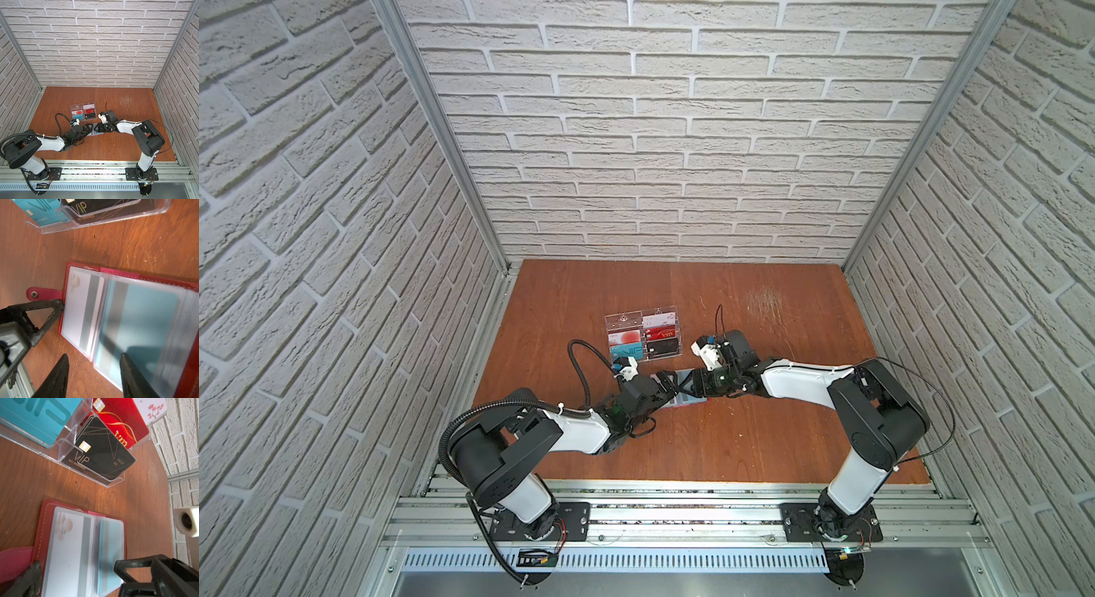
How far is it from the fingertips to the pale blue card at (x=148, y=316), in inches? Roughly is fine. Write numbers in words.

Two inches

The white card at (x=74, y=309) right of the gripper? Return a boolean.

False

